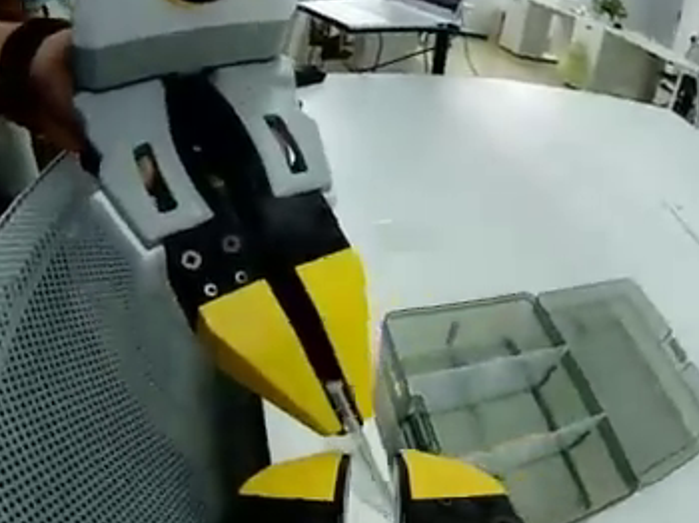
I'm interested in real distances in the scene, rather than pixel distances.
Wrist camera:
Query: If I drew a straight line from the spot at [504, 286] to the spot at [62, 302], how long would it be? A rough figure will do.
Result: About 33 cm
Query: Point to a white bench.
Result: [564, 208]
